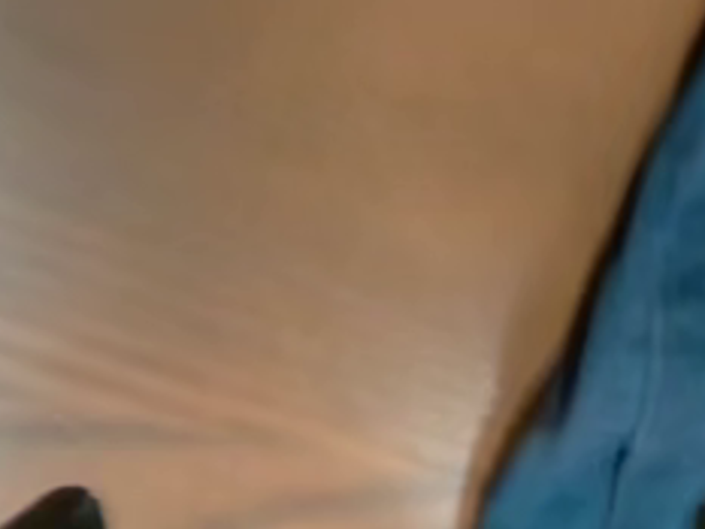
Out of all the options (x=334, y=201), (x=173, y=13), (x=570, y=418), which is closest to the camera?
(x=173, y=13)

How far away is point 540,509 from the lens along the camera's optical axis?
1.232 feet

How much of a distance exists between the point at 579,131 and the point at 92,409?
149mm

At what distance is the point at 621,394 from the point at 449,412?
2.93 inches

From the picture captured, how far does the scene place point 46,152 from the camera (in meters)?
0.20

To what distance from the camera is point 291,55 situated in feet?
0.71

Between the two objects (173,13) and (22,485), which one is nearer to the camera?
(173,13)

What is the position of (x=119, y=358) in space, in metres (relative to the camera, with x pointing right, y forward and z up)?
(-0.057, 0.246, -0.023)

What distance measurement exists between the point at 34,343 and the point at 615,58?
165 millimetres

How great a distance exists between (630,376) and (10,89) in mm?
242

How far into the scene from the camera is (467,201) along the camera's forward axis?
0.27 meters

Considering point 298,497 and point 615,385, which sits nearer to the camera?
point 298,497

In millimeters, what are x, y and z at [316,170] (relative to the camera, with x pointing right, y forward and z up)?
(-8, 239, 23)

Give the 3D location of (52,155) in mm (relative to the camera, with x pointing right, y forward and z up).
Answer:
(-62, 206, 23)

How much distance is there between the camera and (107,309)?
0.774 feet

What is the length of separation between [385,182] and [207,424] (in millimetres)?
83

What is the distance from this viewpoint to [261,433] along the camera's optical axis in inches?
11.26

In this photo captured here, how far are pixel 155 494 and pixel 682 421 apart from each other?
21.1 centimetres

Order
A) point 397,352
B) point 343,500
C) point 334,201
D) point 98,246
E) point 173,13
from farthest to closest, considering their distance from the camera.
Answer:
point 343,500 > point 397,352 > point 334,201 > point 98,246 > point 173,13

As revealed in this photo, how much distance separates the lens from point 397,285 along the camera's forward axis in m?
0.28

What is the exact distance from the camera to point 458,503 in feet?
1.17

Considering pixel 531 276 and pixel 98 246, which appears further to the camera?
pixel 531 276

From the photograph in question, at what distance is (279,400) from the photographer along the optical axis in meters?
0.28
